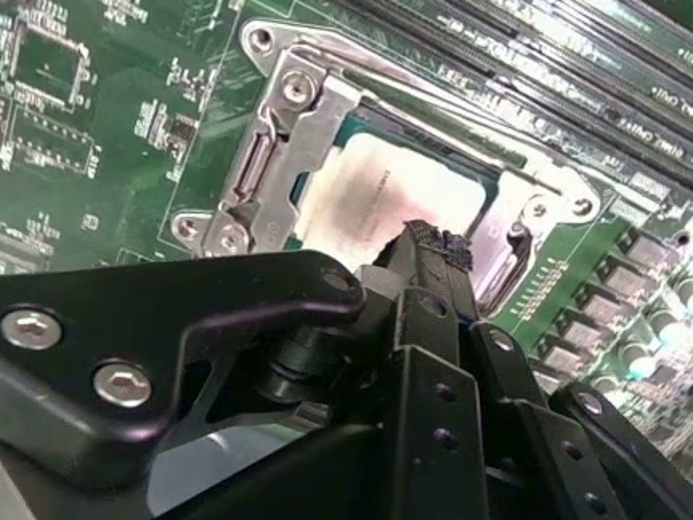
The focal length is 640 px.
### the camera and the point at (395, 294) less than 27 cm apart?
yes

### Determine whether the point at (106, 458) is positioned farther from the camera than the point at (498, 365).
no

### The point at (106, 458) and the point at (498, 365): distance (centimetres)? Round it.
7 cm

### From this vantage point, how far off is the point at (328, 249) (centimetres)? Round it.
18 cm

